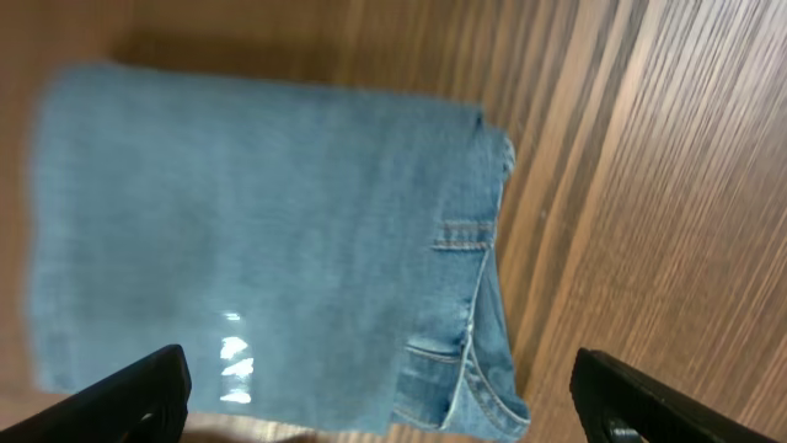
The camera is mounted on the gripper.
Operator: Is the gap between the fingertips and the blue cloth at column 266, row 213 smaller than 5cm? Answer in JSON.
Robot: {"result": false}
